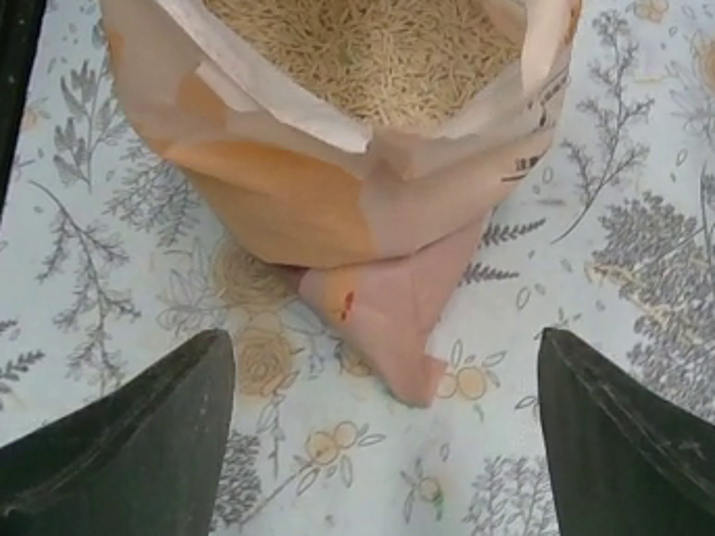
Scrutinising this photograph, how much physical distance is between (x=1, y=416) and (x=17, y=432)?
0.010 m

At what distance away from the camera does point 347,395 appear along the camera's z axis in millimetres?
314

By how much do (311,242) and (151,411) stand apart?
0.182 m

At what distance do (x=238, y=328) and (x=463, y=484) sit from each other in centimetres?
10.7

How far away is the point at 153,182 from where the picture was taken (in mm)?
363

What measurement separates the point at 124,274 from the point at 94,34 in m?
0.135

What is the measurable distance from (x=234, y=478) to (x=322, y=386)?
0.046 m

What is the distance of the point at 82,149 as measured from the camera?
373mm

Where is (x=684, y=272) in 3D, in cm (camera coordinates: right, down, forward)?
(13.2, 0.2, 32.6)

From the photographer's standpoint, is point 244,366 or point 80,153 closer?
point 244,366

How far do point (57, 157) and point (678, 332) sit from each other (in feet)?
0.909

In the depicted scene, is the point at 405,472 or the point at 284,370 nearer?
the point at 405,472

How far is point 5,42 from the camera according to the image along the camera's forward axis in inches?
16.01

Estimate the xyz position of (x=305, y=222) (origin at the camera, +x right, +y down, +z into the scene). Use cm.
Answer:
(-1.7, -1.5, 27.4)

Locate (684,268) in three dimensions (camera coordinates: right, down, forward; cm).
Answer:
(13.3, 0.0, 32.7)

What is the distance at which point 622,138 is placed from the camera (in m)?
0.356

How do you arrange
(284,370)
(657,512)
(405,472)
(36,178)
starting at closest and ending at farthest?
(657,512) < (405,472) < (284,370) < (36,178)

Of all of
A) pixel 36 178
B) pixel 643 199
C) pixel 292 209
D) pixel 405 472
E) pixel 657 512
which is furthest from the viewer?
pixel 36 178

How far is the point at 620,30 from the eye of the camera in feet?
1.256

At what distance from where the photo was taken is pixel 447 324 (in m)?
0.324

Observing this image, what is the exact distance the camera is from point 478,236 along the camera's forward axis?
0.308 meters

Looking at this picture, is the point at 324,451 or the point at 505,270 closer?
the point at 324,451

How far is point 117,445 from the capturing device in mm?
93
